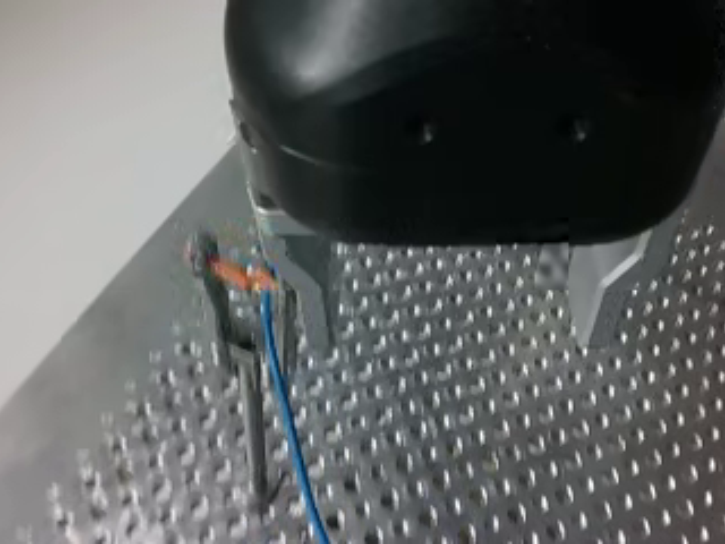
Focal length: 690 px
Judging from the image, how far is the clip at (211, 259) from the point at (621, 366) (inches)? ~10.9 inches
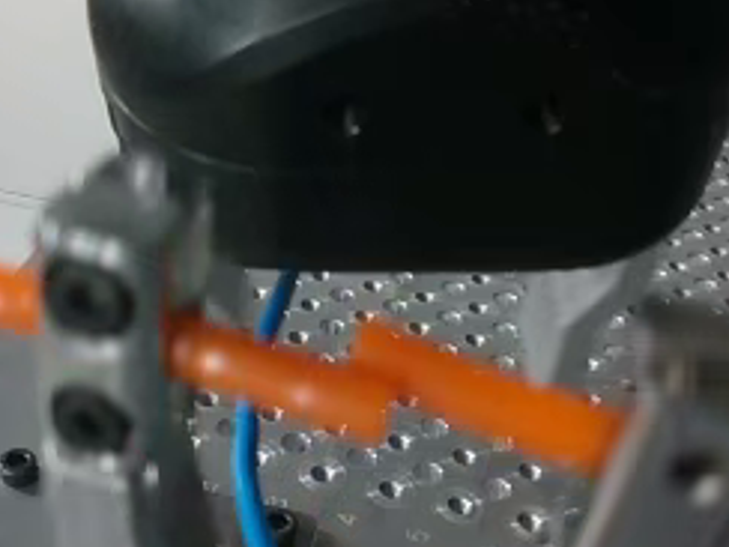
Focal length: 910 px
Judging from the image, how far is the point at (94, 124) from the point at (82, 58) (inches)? ~4.2 inches
